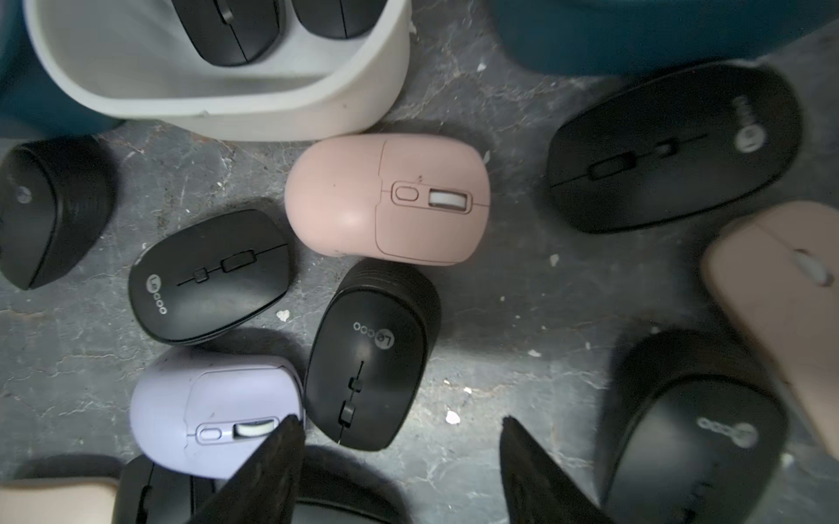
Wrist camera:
**Which half, bottom or top, does the black mouse at pixel 688,140 occupy after the frame is given a three-quarter turn anticlockwise?**
bottom

**Which of the black mouse at pixel 688,140 or the pink mouse at pixel 389,197 would come nearer the other if slid rightward in the camera's view?**
the pink mouse

